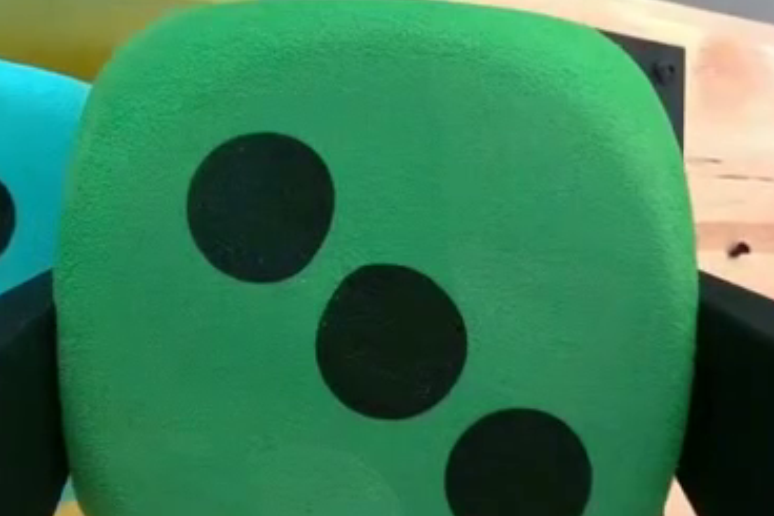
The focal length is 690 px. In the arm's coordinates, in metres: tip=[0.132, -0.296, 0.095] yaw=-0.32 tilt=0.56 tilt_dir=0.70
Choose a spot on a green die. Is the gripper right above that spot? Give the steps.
Green die: at (375, 268)
Spot straight below the gripper: (377, 288)
Gap right in the image ~ -0.013 m
Gap up in the image ~ 0.004 m
Image right, in the arm's axes = (cos(yaw), sin(yaw)) = (cos(-0.32), sin(-0.32)) = (0.949, -0.315)
Image up, in the arm's axes = (-sin(yaw), cos(yaw)) = (0.315, 0.949)
Move = gap right * image right + gap up * image up = -0.013 * (0.949, -0.315) + 0.004 * (0.315, 0.949) = (-0.011, 0.008) m
Goal = tip + move = (0.132, -0.296) + (-0.011, 0.008) = (0.121, -0.288) m
Distance to move = sqrt((-0.011)**2 + 0.008**2) = 0.014 m
Lined up (within 0.02 m)? 0.014 < 0.02, so yes
